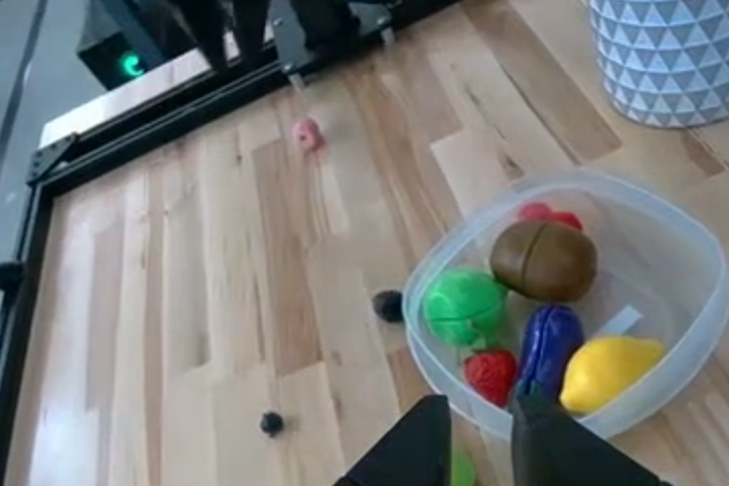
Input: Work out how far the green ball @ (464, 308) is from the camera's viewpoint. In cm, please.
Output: ~38.1 cm
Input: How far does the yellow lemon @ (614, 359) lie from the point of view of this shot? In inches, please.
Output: ~13.0 in
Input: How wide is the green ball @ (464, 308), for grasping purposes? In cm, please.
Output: ~4.8 cm
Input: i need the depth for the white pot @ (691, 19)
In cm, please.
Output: ~40.6 cm
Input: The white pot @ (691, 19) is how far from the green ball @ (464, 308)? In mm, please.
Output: ~232 mm
